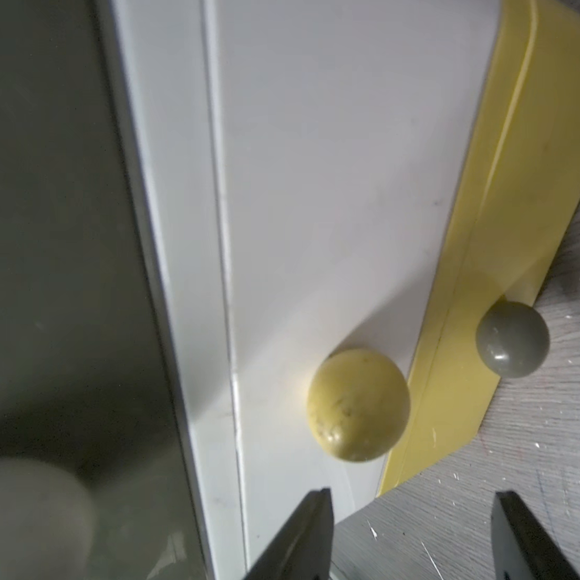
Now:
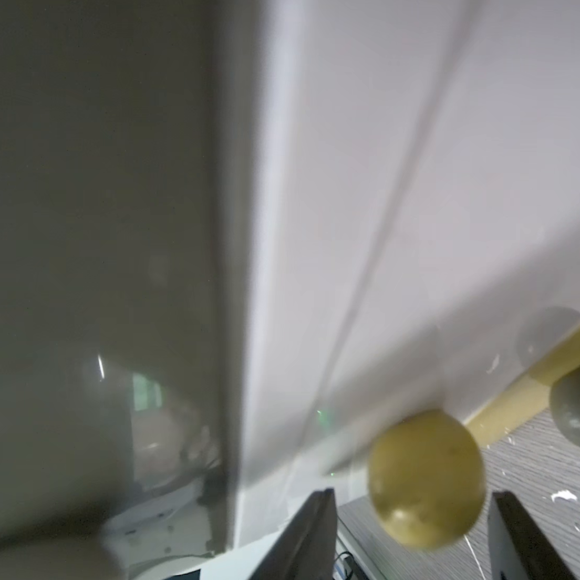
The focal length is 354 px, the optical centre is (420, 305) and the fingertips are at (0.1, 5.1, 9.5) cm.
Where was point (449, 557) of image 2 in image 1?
[420, 579]
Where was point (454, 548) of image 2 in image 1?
[422, 570]
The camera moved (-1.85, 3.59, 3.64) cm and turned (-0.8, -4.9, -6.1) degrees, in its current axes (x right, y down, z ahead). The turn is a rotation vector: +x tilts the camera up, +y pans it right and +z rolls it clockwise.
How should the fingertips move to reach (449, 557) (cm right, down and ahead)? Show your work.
In image 1: (420, 579)
Lens distortion: small, but non-square pixels can throw off triangulation
Estimated depth ≈ 27.7 cm
Right of the camera ≈ 2.3 cm
Down from the camera ≈ 18.4 cm
Offset = (right, down, depth) − fingertips = (2.3, 18.4, 27.7) − (0.1, 5.1, 9.5) = (2.2, 13.3, 18.2) cm
Between the fingers? no
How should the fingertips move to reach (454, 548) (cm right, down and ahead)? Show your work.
In image 1: (422, 570)
Lens distortion: small, but non-square pixels can throw off triangulation
Estimated depth ≈ 27.0 cm
Right of the camera ≈ 2.6 cm
Down from the camera ≈ 17.3 cm
Offset = (right, down, depth) − fingertips = (2.6, 17.3, 27.0) − (0.1, 5.1, 9.5) = (2.5, 12.2, 17.5) cm
Between the fingers? no
